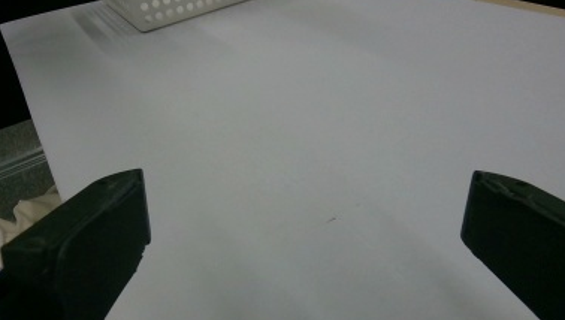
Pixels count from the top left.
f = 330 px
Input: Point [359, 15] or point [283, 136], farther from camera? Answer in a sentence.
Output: Point [359, 15] sits farther back.
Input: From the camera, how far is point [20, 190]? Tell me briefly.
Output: Close to 45.2 in.
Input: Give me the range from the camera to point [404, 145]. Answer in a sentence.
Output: Point [404, 145] sits about 8.9 in away.
